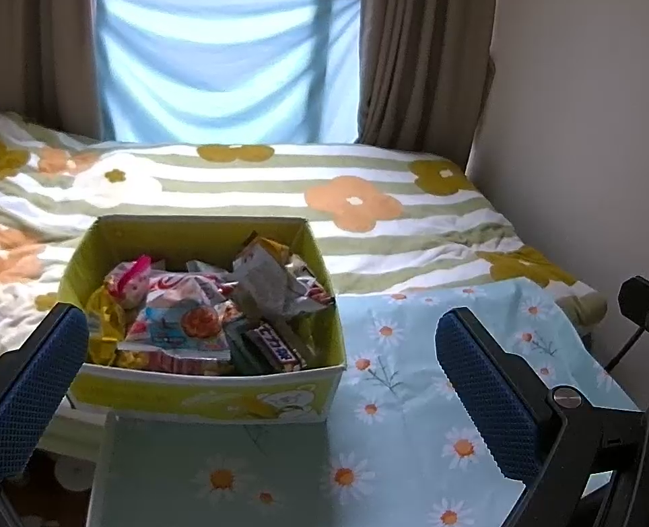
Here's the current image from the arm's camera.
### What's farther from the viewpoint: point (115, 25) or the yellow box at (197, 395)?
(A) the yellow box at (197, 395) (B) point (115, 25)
(B)

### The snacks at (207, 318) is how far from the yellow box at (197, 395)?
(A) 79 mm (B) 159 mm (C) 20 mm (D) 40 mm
(A)

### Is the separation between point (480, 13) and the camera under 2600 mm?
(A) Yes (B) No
(A)

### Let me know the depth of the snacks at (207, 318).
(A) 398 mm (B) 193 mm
(A)

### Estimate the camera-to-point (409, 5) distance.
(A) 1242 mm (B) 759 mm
(A)

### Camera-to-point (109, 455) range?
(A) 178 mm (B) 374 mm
(B)

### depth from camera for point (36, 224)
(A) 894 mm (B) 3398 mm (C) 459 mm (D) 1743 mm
(A)

